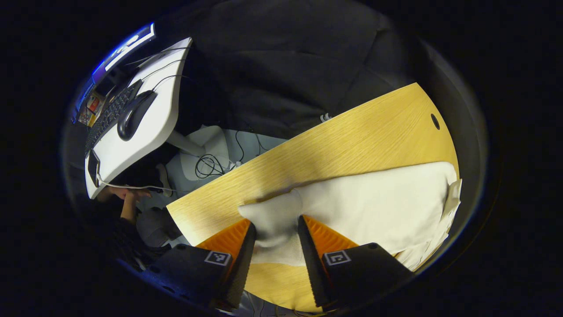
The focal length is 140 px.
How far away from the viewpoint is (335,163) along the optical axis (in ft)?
0.51

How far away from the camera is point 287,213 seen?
13.3 cm

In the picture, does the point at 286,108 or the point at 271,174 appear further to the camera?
the point at 286,108

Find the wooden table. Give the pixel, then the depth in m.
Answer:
(352, 141), 0.161 m

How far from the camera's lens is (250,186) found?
0.15 m

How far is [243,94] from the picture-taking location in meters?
0.72

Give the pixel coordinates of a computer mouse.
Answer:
(133,114)

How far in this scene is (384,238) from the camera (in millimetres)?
132

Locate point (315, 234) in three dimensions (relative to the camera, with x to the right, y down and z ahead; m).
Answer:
(0.029, 0.067, 0.100)

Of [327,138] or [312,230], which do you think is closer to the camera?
[312,230]

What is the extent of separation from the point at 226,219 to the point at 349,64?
27.47 inches

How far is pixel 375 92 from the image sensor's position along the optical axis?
537mm

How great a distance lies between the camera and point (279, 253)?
0.13m

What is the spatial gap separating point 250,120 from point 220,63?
1.643 ft

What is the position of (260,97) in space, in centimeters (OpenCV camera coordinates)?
(-11.8, -43.4, 75.0)

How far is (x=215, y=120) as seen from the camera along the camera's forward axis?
0.93 meters

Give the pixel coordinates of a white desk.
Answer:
[149,136]

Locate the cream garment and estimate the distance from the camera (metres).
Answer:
(378,211), 0.141 metres

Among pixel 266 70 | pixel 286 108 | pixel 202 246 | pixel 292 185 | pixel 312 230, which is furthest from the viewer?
pixel 286 108

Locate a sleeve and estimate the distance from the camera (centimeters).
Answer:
[274, 220], 12.8 centimeters

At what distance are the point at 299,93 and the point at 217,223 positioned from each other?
773mm

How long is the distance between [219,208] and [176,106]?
17.3cm
